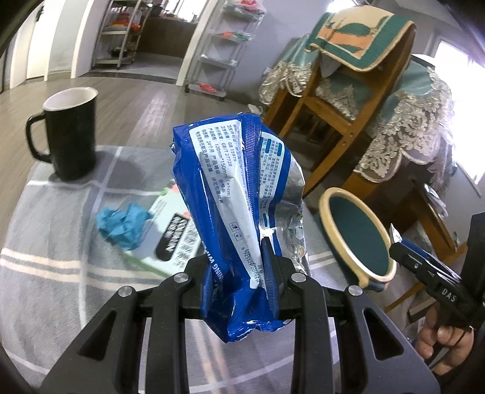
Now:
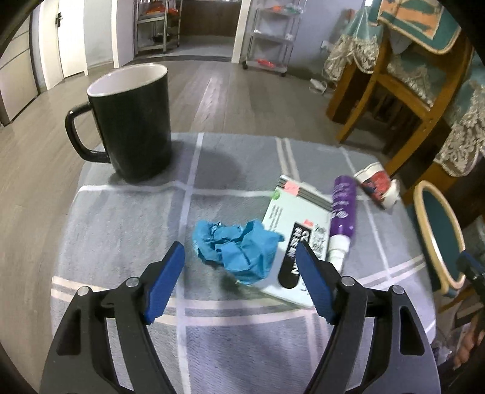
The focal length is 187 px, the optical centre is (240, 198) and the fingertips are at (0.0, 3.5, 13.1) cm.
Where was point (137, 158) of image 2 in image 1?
[69, 161]
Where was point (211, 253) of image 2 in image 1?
[103, 224]
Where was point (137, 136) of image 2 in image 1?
[71, 144]
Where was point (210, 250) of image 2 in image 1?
[103, 223]
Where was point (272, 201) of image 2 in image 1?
[159, 197]
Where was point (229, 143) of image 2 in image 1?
[141, 155]
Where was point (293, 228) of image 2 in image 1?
[172, 217]
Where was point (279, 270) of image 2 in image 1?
[155, 246]
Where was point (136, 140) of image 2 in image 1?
[70, 146]
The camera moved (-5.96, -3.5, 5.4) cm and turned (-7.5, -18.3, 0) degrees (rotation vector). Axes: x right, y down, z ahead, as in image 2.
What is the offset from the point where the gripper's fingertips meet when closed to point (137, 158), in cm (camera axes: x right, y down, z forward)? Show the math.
In image 1: (69, 161)
Lens distortion: too large to triangulate
Depth ~ 16.5 cm
Right of the camera ~ -10.4 cm
Down from the camera ~ -4.1 cm
From the fingertips = (right, down, depth) - fingertips = (-10.4, -4.1, 16.5) - (0.0, 3.5, 13.1) = (-10.4, -7.6, 3.4) cm
Between the fingers? no
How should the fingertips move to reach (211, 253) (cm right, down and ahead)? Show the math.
In image 1: (103, 224)
Lens distortion: too large to triangulate
Depth ~ 13.5 cm
Right of the camera ~ -2.2 cm
Down from the camera ~ 4.1 cm
From the fingertips = (right, down, depth) - fingertips = (-2.2, 4.1, 13.5) - (0.0, 3.5, 13.1) = (-2.2, 0.6, 0.4) cm
Between the fingers? maybe
